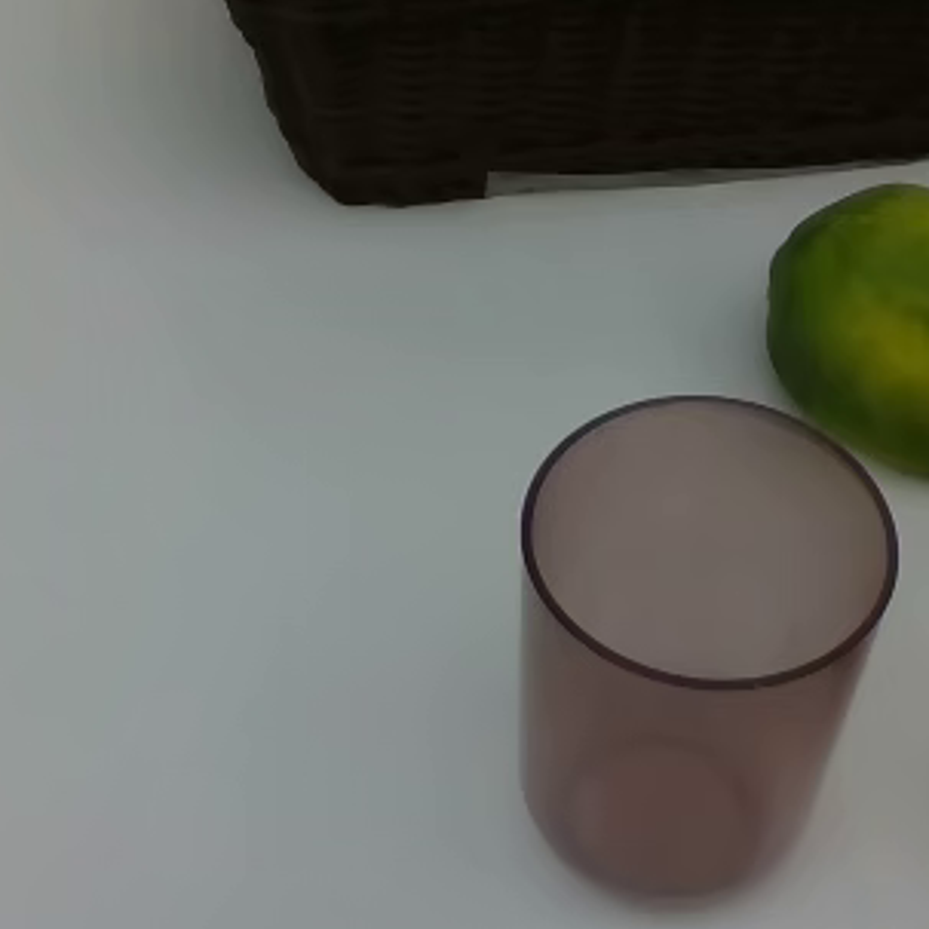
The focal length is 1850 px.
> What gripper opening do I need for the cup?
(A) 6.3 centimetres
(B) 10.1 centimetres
A
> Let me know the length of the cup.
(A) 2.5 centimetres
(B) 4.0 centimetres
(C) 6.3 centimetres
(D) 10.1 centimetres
D
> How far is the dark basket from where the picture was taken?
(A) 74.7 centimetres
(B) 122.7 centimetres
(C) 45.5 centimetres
C
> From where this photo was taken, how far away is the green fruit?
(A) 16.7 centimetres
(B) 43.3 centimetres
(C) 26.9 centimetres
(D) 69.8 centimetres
B
